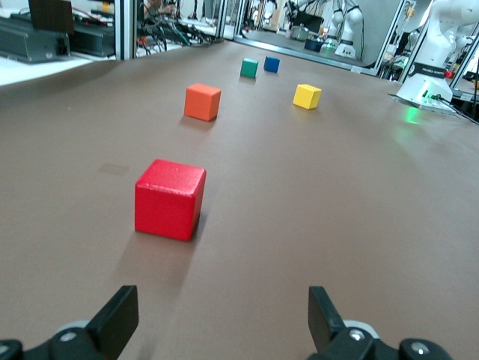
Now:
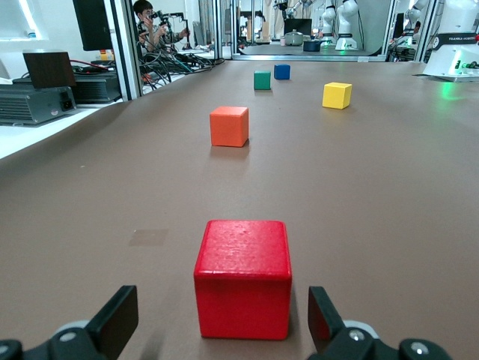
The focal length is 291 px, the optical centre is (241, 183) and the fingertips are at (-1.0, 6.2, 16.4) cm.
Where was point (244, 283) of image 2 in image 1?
[165, 196]
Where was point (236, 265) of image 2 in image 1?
[163, 184]
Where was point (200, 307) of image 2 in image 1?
[136, 207]
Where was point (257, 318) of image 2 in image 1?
[171, 222]
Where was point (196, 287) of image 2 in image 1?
[135, 193]
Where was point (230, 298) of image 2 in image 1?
[156, 204]
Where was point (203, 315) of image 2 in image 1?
[138, 213]
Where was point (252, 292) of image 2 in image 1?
[169, 202]
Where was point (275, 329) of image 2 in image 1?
[182, 232]
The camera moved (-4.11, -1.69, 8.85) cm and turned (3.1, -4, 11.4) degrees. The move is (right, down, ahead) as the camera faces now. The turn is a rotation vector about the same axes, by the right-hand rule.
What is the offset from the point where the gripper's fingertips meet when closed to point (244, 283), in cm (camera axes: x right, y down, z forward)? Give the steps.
In image 1: (165, 196)
Lens distortion: small
With the camera's turn undone = (165, 196) rotated by (-3.1, 4, -11.4) degrees = (191, 224)
Parallax in y = 224 − 283 = -59 px
Pixels from centre = 224 − 183 = 41 px
Depth = (focal length × move down − pixels from centre × move ahead) / parallax = (291 × (-1.69) − 41 × 8.85) / (-59) = (-491.79 − 362.85) / (-59) = -854.64 / (-59) = 14.5 cm
Right of the camera = (x − centre x) × depth / focal length = (244 − 241) × 14.5 / 291 = 0.1 cm
Down from the camera = (y − centre y) × depth / focal length = (283 − 183) × 14.5 / 291 = 5.0 cm
Offset = (right, down, depth) − fingertips = (0.1, 5.0, 14.5) − (-1.0, 6.2, 16.4) = (1.1, -1.2, -1.9) cm
Between the fingers? maybe
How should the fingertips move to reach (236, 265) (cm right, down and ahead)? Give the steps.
In image 1: (163, 184)
Lens distortion: small
With the camera's turn undone = (163, 184) rotated by (-3.1, 4, -11.4) degrees = (187, 213)
Parallax in y = 213 − 265 = -52 px
Pixels from centre = 213 − 183 = 30 px
Depth = (focal length × move down − pixels from centre × move ahead) / parallax = (291 × (-1.69) − 30 × 8.85) / (-52) = (-491.79 − 265.5) / (-52) = -757.29 / (-52) = 14.6 cm
Right of the camera = (x − centre x) × depth / focal length = (236 − 241) × 14.6 / 291 = -0.3 cm
Down from the camera = (y − centre y) × depth / focal length = (265 − 183) × 14.6 / 291 = 4.1 cm
Offset = (right, down, depth) − fingertips = (-0.3, 4.1, 14.6) − (-1.0, 6.2, 16.4) = (0.7, -2.1, -1.8) cm
Between the fingers? no
